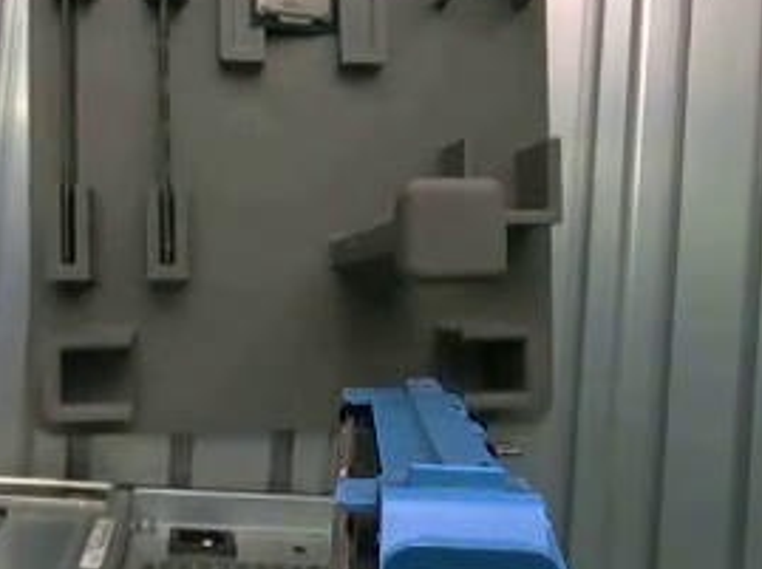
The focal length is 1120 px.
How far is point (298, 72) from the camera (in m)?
0.446
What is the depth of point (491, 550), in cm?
11.0
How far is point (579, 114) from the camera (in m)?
0.480
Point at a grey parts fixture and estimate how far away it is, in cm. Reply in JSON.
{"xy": [293, 137], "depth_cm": 44.6}
